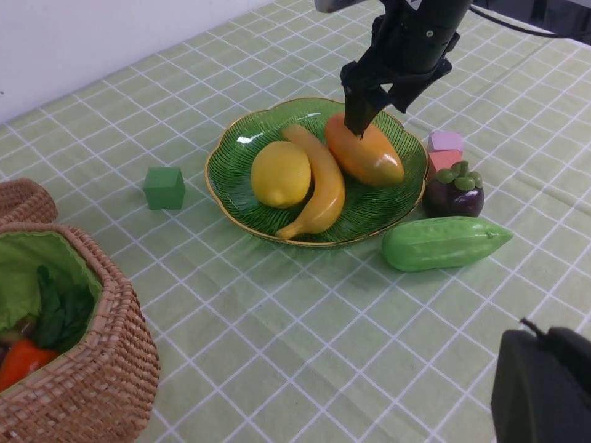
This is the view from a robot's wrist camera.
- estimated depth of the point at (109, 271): 419 millimeters
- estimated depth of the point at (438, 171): 593 millimeters
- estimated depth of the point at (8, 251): 463 millimeters
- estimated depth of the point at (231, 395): 476 millimeters
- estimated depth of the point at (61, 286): 484 millimeters
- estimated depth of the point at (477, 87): 801 millimeters
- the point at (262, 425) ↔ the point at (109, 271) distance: 175 millimeters
